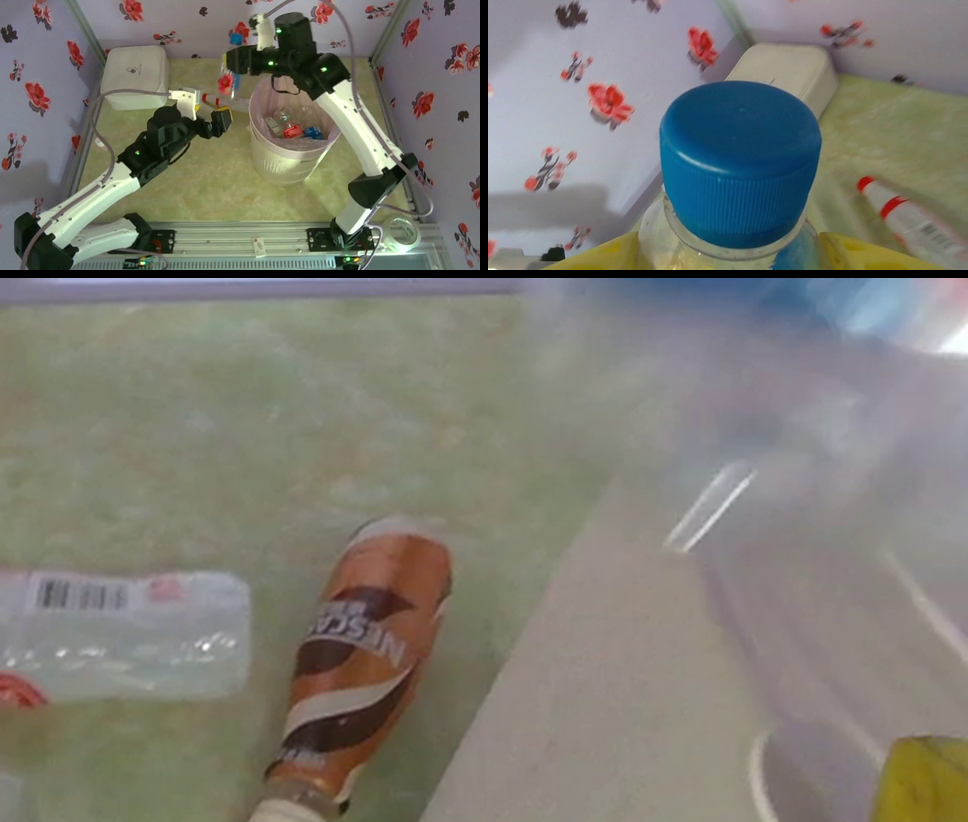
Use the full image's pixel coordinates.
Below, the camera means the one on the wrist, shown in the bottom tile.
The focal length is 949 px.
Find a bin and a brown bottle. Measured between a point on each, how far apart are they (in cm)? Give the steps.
Bin: at (586, 816), depth ≈ 22.7 cm
Brown bottle: at (358, 674), depth ≈ 40.3 cm
Difference in the image plane ≈ 6.3 cm
Depth difference = 40.3 − 22.7 = 17.6 cm
Total distance = √(difference in the image plane² + depth difference²) = √(6.3² + 17.6²) = 18.7 cm
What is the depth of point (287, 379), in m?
0.619
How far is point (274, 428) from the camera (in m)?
0.581
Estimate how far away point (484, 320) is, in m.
0.759
